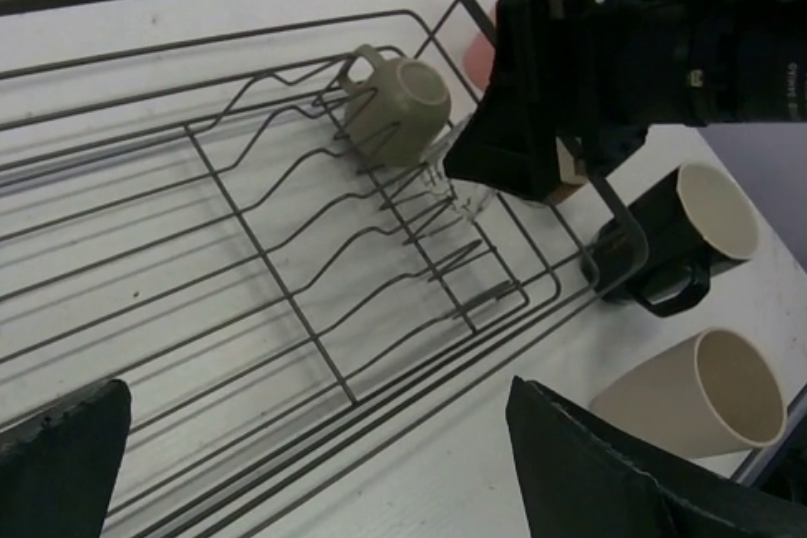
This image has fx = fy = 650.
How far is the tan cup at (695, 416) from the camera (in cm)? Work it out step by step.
Real size ~ 7.0 cm
Opposite edges: (661, 353), (716, 455)
Apparent size = sqrt((716 - 661)**2 + (455 - 353)**2) = 116 px
Distance from the camera = focal length * real size / apparent size = 650 * 7.0 / 116 = 39.2 cm
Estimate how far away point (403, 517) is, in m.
0.38
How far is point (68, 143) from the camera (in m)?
0.39
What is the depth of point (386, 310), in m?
0.44
